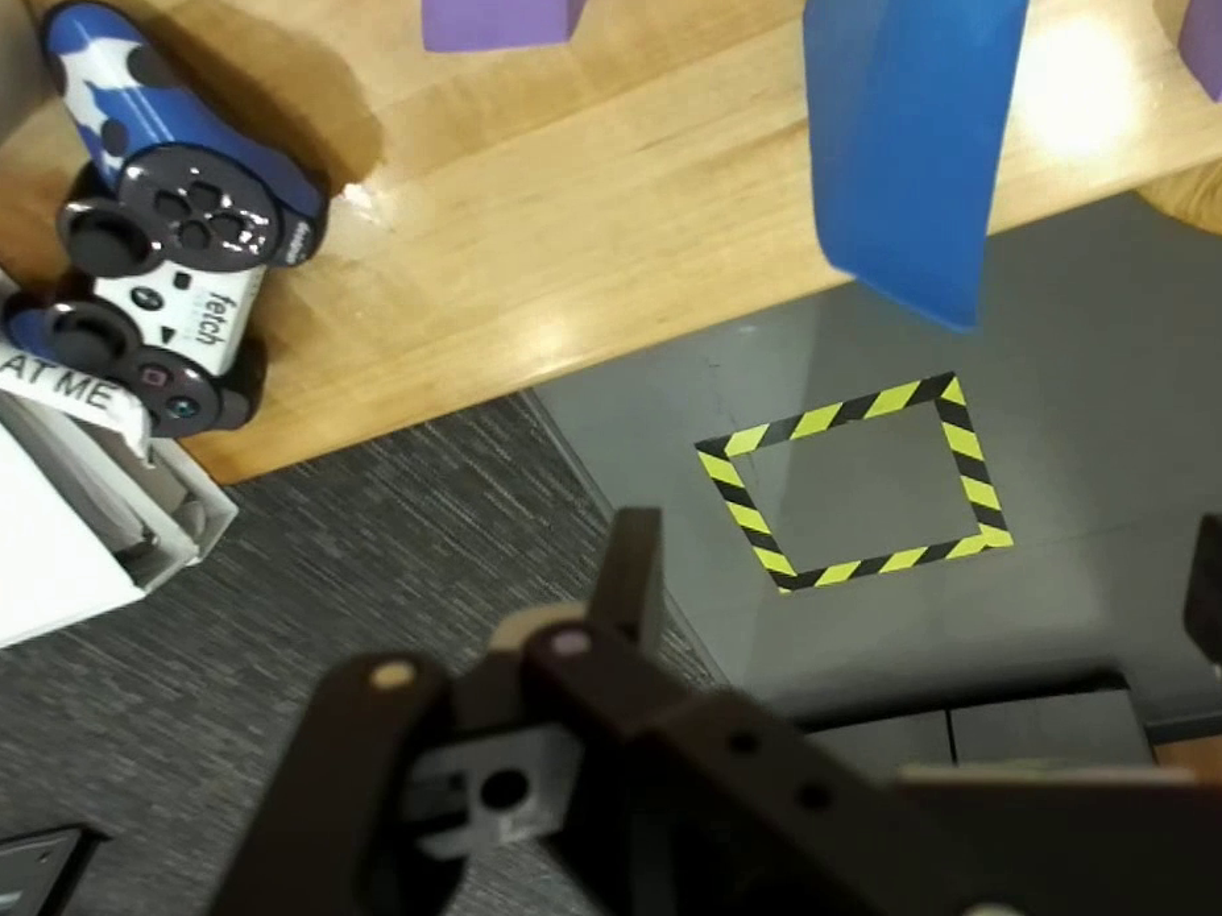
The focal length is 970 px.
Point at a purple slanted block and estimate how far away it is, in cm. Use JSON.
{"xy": [496, 8], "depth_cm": 23.5}
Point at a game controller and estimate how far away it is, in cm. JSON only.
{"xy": [198, 199], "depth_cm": 29.8}
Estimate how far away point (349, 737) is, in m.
0.096
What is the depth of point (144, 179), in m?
0.293
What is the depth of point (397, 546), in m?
1.973
